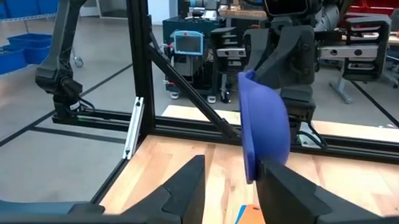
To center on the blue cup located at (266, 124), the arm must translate right.
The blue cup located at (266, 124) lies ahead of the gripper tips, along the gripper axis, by 1.1 centimetres.
